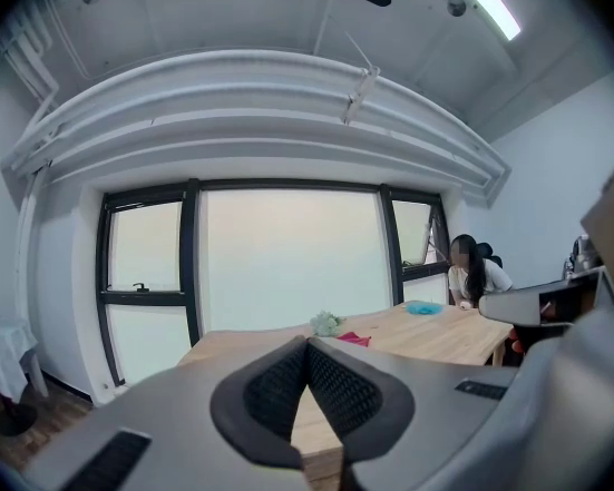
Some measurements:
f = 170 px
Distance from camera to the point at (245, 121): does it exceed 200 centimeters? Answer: No.
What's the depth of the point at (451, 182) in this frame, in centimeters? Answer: Around 146.6 centimeters.
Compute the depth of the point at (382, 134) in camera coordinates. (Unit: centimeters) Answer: Around 111.4 centimeters.
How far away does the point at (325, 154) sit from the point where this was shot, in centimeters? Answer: Around 108.7 centimeters.
